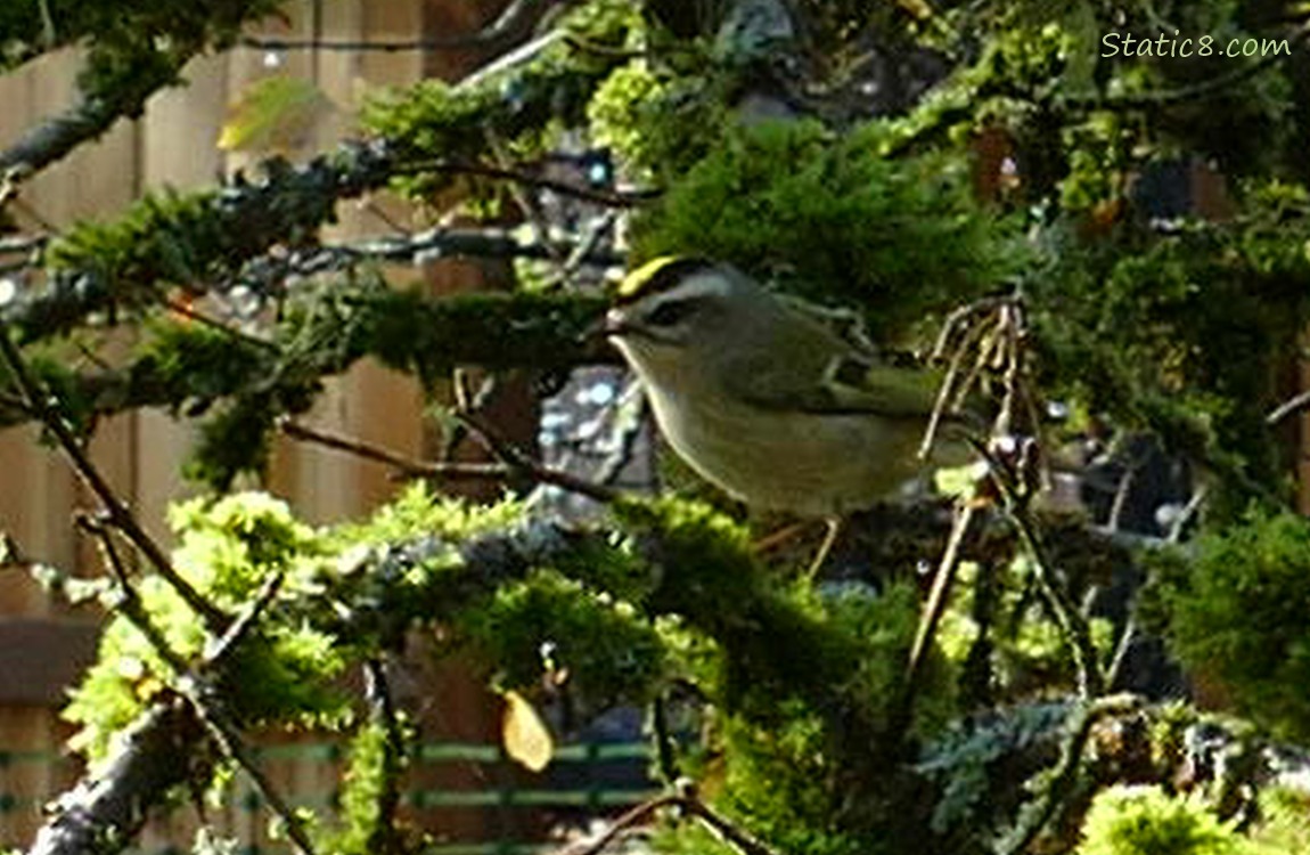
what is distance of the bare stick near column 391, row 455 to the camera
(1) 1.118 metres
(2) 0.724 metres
(1)

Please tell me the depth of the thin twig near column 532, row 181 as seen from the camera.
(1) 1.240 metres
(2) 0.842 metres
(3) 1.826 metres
(1)

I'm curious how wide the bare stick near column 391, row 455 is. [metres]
0.003 metres

